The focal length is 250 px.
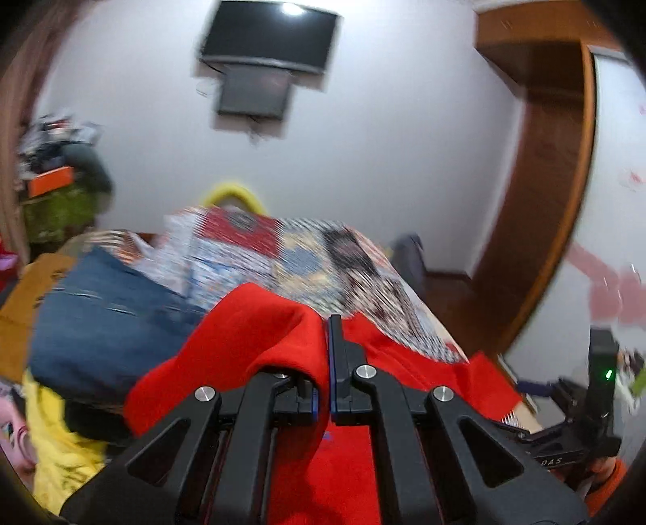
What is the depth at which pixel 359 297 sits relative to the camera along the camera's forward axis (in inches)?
23.35

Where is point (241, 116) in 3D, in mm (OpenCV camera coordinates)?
(-429, -752, 1075)

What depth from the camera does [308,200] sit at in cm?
140.2

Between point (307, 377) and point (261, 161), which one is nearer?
point (307, 377)

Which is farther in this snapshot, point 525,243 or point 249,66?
point 525,243

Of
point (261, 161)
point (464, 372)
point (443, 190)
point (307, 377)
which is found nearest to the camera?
point (307, 377)

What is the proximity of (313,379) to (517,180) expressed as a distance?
7.246ft

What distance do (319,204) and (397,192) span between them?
1.666ft

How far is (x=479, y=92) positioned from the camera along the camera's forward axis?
121.1 centimetres

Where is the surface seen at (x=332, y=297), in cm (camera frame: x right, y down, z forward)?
(2.1, 8.3, 56.8)

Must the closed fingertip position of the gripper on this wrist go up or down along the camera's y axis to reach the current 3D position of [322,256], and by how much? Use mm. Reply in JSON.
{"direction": "up", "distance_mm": 49}

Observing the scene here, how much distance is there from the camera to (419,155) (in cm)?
139.4

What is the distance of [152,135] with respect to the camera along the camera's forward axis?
975 millimetres

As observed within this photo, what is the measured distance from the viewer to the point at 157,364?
0.568 feet

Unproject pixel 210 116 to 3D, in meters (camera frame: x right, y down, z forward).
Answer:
(-0.591, -0.757, 1.030)

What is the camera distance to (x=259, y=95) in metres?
0.987

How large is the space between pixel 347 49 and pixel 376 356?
1446mm

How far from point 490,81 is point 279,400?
219.4 cm

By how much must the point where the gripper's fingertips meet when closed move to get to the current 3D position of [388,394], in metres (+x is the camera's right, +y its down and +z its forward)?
(0.020, 0.006, -0.065)

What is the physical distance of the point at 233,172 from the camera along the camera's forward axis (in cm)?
122.3

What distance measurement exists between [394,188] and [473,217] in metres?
0.831

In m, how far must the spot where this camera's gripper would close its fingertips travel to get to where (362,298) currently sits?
0.480

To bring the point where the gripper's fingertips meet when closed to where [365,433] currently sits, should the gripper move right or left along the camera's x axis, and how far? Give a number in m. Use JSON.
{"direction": "right", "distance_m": 0.057}

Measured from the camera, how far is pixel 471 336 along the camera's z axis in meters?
1.313

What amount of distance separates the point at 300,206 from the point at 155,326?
1.251 m

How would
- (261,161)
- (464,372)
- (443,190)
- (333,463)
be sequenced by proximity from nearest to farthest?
(333,463)
(464,372)
(261,161)
(443,190)
